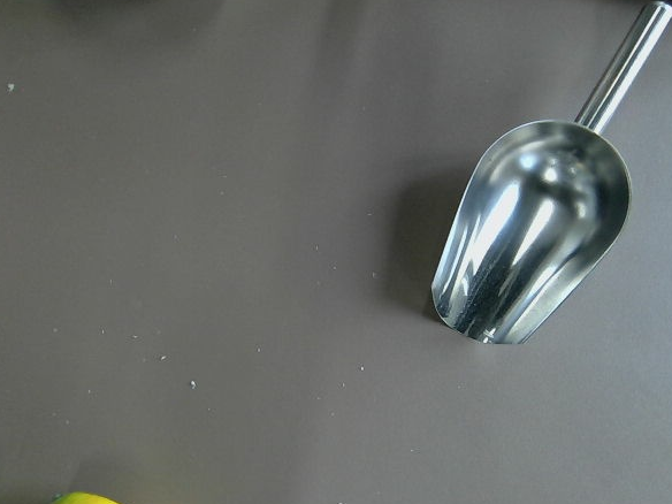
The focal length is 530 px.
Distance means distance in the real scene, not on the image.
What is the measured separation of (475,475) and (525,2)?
0.340 metres

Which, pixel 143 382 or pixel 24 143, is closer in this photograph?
pixel 143 382

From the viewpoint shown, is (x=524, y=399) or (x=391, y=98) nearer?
(x=524, y=399)

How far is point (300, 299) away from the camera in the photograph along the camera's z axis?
0.365 meters

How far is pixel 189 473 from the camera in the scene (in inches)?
13.72

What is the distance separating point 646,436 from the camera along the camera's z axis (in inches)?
13.70

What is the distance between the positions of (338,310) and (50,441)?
0.693 ft

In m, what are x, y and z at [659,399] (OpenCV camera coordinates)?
(0.216, 0.099, 0.352)

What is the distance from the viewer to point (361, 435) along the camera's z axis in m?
0.351

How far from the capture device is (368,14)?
1.306 ft

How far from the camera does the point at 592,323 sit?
36.0 centimetres

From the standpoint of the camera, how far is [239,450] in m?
0.350

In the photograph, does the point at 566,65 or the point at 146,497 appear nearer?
the point at 146,497

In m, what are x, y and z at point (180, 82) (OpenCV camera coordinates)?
(-0.114, -0.124, 0.391)

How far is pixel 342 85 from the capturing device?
0.389 metres

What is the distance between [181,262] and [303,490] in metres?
0.173

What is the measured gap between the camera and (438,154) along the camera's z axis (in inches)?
14.97

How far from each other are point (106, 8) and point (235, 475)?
13.80 inches

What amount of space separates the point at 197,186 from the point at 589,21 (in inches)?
12.32

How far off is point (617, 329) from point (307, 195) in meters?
0.231

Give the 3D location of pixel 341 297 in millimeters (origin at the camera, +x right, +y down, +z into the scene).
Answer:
(4, 31, 365)
